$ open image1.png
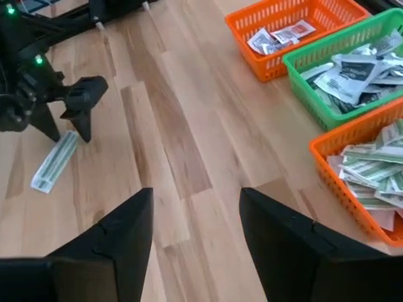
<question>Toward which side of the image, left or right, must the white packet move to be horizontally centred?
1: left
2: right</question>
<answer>1</answer>
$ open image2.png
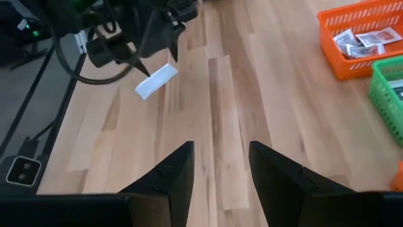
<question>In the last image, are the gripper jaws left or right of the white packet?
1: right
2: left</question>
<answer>2</answer>
